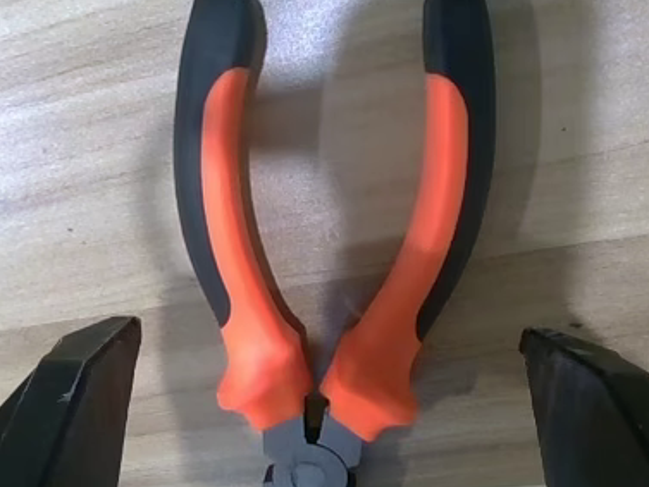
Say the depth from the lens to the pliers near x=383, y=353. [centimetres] 13.1
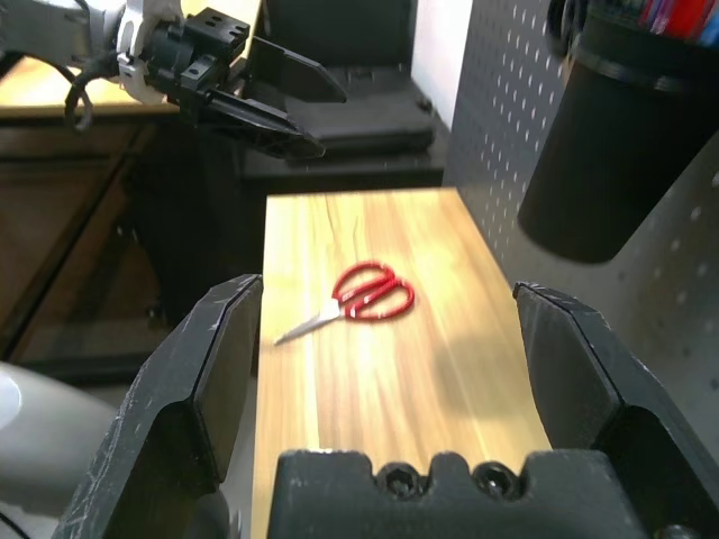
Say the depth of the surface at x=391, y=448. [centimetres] 37.1
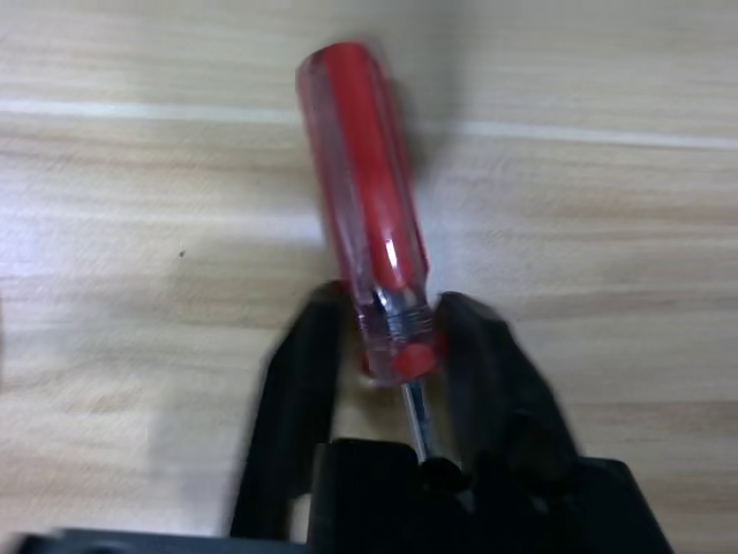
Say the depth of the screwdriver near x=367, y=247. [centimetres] 11.1
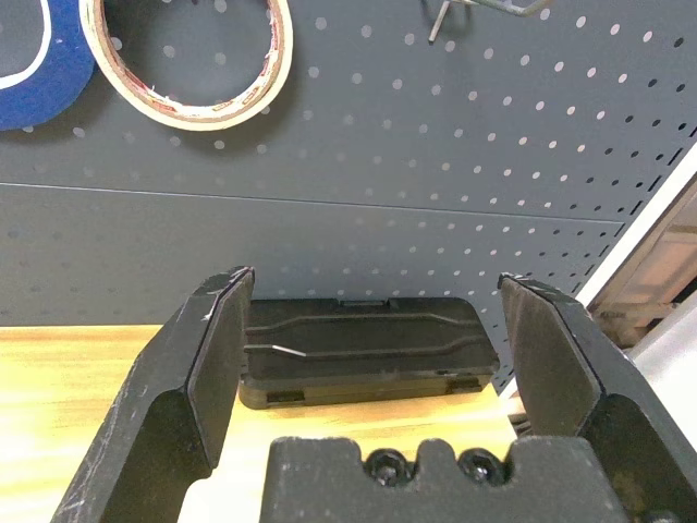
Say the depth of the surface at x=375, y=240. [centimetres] 33.2
